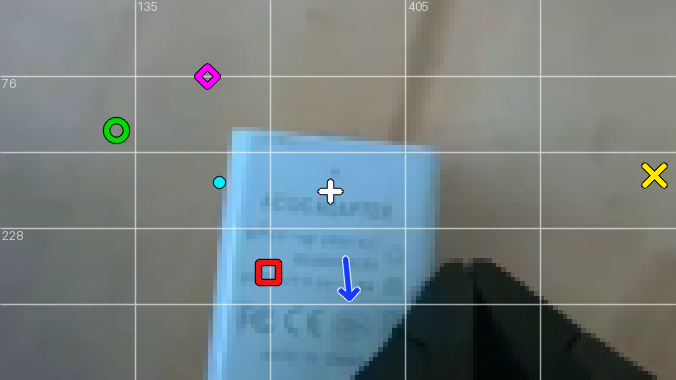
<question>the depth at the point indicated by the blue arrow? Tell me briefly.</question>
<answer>Close to 9 cm.</answer>
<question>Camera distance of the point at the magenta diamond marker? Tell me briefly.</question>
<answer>Roughly 11 cm.</answer>
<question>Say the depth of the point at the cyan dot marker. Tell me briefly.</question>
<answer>Approximately 11 cm.</answer>
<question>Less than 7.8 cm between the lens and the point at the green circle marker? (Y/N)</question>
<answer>N</answer>
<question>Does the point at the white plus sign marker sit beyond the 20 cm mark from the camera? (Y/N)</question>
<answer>N</answer>
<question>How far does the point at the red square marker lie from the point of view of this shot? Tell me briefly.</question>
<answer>Depth: 9 cm.</answer>
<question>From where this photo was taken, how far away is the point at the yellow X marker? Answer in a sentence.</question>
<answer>It's roughly 11 cm from the lens.</answer>
